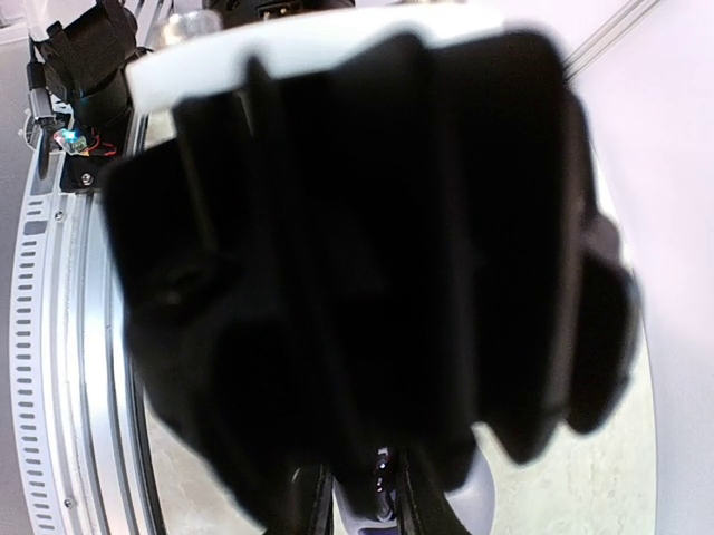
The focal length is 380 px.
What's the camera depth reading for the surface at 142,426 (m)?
0.277

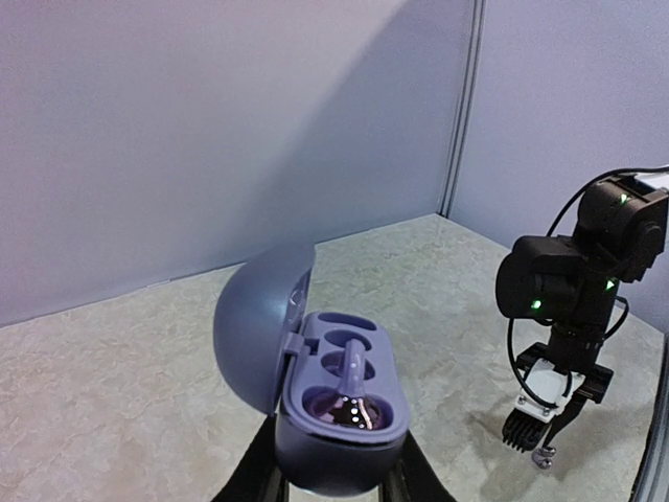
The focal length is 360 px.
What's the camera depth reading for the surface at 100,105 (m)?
0.404

